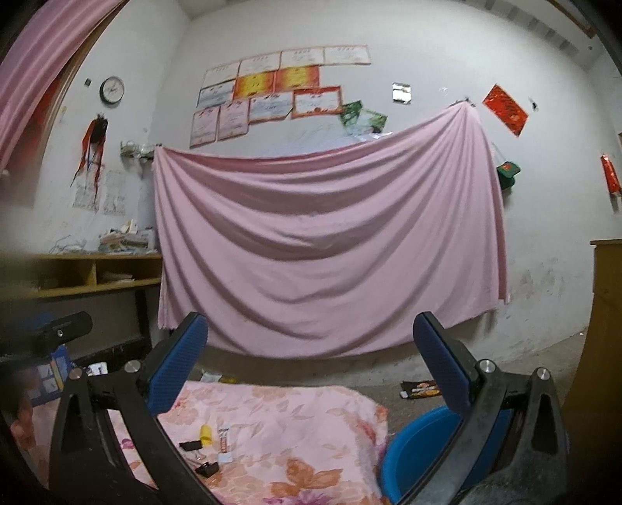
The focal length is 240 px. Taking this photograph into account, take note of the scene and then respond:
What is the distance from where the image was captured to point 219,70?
127.1 centimetres

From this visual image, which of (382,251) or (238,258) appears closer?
(382,251)

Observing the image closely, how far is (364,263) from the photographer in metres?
1.03

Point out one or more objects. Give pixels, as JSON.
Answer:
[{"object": "blue bucket", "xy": [420, 443]}]

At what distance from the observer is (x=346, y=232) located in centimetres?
104.3

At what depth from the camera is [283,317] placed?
1037mm

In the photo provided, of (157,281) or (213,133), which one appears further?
(213,133)

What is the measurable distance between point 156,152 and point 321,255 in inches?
46.06

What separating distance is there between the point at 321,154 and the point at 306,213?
295 mm

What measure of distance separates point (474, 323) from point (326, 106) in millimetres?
1403

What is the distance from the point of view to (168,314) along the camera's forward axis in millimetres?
1110

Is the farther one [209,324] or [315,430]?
[209,324]

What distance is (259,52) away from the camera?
1.23m

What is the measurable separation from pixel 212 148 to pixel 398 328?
1.37 m

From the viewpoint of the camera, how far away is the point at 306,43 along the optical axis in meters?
1.18

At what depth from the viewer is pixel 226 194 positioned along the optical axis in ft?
3.75

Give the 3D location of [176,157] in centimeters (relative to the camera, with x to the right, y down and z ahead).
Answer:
(-76.0, -52.3, 118.0)

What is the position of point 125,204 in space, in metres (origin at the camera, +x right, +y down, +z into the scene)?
(-1.160, -0.272, 1.193)
